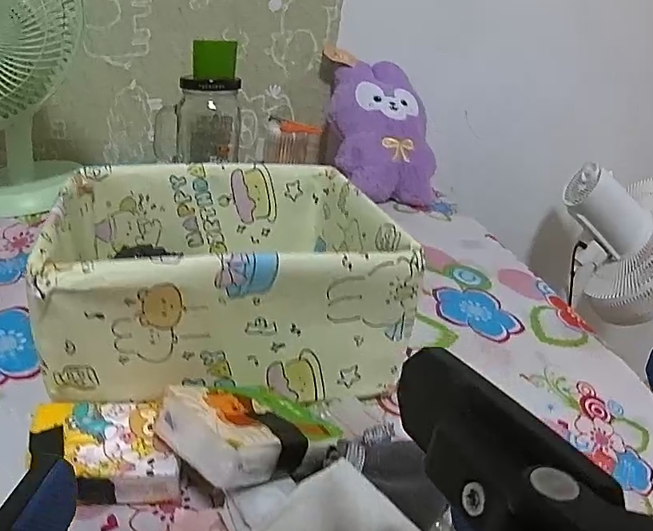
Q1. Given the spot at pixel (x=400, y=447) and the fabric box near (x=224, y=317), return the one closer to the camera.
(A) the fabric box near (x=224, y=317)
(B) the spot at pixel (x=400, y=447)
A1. B

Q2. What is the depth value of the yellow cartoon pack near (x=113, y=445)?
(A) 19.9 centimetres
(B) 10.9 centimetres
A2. A

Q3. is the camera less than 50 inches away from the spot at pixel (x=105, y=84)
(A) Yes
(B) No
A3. A

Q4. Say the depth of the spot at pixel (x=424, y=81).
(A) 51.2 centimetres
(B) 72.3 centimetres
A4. B

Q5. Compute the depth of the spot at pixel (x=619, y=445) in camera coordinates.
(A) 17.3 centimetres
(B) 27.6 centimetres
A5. B

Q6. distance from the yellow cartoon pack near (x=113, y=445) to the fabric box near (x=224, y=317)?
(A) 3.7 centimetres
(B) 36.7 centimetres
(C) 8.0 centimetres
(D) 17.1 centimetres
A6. C

